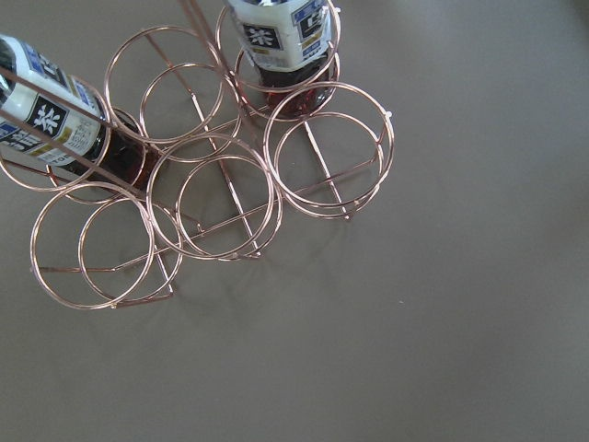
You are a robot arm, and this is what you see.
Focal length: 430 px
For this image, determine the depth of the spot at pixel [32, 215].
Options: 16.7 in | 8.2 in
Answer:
16.7 in
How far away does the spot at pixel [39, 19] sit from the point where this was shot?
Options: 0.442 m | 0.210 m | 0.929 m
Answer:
0.442 m
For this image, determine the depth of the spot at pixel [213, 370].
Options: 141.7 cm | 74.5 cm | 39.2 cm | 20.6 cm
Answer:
39.2 cm
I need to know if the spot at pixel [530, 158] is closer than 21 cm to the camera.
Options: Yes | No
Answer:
No
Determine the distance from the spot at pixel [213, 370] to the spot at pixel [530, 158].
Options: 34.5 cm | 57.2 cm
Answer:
34.5 cm
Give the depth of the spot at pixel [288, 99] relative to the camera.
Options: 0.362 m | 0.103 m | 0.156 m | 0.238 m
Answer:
0.362 m
